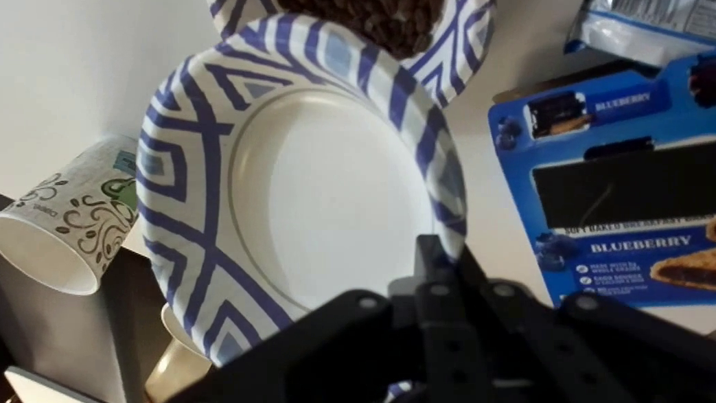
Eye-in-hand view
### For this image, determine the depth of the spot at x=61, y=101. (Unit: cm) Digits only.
40.9

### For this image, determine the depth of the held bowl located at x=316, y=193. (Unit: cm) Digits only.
22.0

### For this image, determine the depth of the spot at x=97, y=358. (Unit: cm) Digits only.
140.2

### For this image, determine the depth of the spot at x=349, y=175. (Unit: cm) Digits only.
21.0

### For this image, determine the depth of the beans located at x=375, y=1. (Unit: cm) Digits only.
27.8

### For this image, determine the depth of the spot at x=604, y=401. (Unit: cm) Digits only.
8.0

